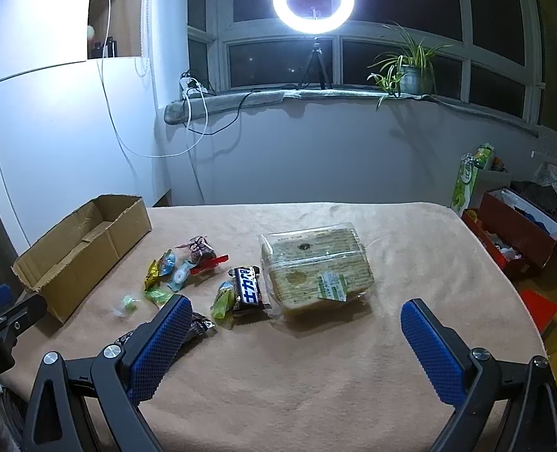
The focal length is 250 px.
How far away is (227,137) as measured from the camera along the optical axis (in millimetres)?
806

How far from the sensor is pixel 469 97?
1.161 meters

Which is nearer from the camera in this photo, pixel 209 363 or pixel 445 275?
pixel 209 363

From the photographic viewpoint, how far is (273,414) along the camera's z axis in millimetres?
165

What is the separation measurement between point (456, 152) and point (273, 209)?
73.9 centimetres

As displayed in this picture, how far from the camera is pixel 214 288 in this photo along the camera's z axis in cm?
30.0

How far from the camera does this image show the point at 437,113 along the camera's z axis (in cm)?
66.5

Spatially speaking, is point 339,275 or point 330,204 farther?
point 330,204

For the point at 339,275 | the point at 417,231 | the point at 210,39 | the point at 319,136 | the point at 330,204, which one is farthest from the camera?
the point at 210,39

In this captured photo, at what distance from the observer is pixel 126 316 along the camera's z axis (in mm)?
256

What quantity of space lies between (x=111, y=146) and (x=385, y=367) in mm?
773

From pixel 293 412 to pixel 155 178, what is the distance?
86.2 centimetres

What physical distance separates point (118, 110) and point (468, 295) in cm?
89.1

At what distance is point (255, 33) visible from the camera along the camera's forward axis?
117.4 centimetres

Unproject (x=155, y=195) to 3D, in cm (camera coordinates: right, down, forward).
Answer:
(-44.3, -10.8, 83.0)

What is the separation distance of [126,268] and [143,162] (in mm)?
535

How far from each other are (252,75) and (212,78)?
0.240 metres

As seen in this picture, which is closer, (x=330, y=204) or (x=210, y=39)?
(x=330, y=204)

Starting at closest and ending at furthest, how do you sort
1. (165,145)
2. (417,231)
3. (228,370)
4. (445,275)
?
(228,370), (445,275), (417,231), (165,145)

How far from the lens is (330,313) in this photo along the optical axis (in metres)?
0.255

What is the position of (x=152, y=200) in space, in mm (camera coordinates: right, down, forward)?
(-446, -89, 812)

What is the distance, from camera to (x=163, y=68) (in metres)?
0.742

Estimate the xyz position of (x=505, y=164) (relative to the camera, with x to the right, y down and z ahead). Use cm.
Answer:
(91.4, -25.7, 69.5)
